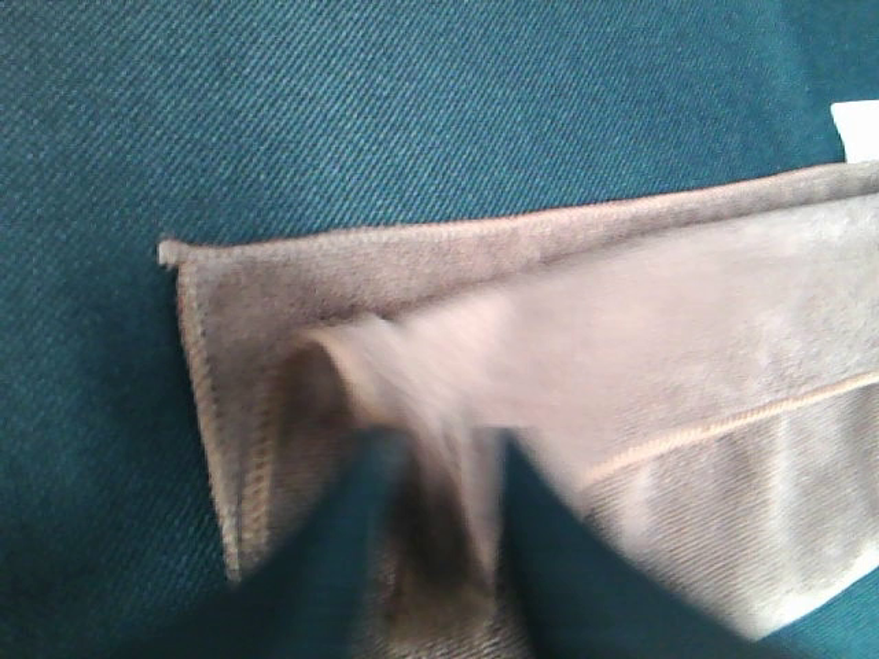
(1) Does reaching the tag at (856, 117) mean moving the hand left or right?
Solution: right
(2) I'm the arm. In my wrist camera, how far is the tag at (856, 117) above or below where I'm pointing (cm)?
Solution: 4.4 centimeters up
